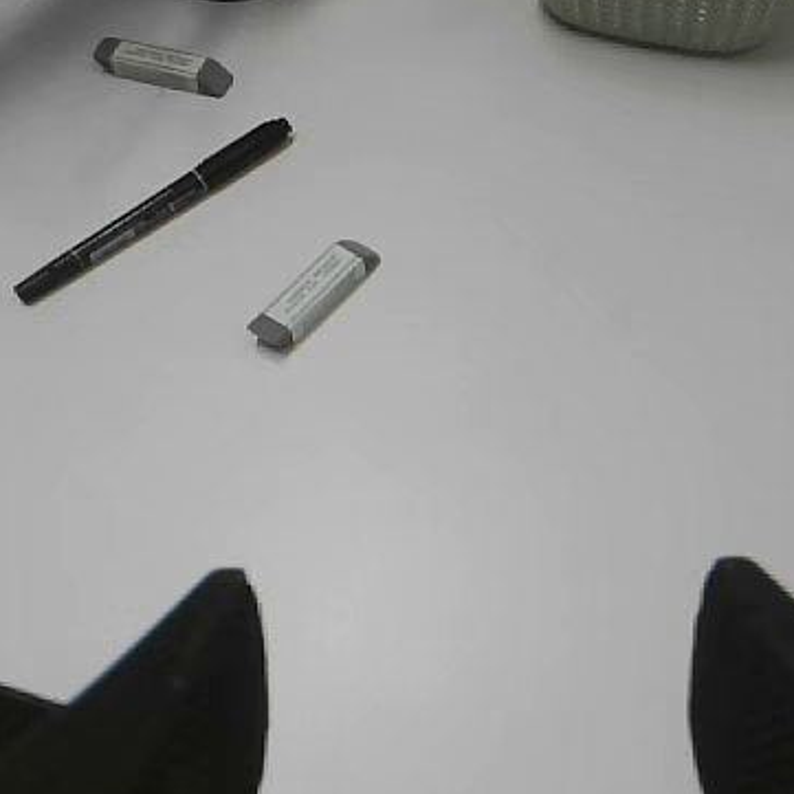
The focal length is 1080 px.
required lateral move for the pen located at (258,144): Left.
